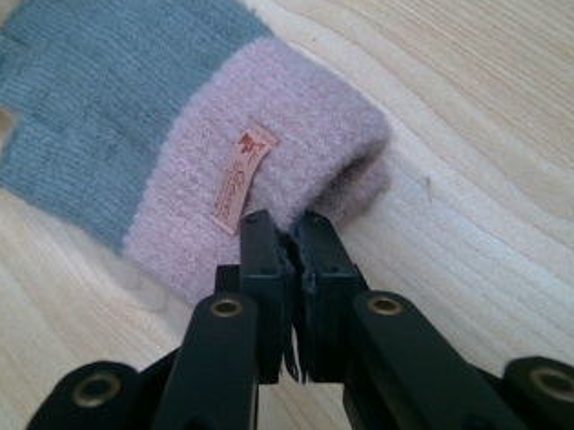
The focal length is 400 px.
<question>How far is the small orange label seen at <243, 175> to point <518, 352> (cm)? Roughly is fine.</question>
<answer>about 11 cm</answer>
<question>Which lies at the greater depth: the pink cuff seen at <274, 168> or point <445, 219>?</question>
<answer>point <445, 219></answer>
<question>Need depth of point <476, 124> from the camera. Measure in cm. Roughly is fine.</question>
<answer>about 16 cm</answer>
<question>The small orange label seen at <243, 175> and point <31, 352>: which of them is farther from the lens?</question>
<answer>point <31, 352></answer>
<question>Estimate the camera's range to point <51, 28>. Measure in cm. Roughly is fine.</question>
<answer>about 16 cm</answer>
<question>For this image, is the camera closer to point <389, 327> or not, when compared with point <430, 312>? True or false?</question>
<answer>true</answer>
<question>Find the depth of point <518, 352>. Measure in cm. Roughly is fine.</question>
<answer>about 14 cm</answer>
